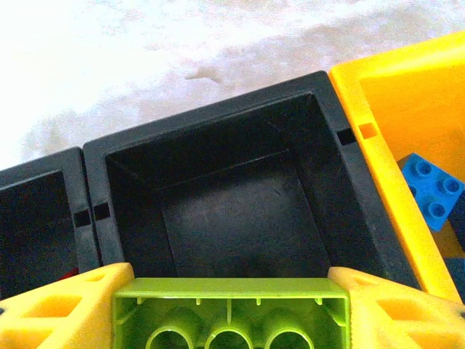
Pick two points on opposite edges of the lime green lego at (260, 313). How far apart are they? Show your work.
True size ≈ 6.5 cm
Opposite edges: (112, 313), (349, 313)
Size in the image = 349 − 112 = 237 px
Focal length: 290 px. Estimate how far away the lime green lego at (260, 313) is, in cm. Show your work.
Depth = focal length × true size / size in the image = 290 × 6.5 / 237 = 8.0 cm
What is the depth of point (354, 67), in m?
0.130
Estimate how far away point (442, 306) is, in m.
0.066
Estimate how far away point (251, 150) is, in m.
0.180
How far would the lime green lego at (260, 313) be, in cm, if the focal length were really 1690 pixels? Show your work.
Depth = focal length × true size / size in the image = 1690 × 6.5 / 237 = 46.4 cm
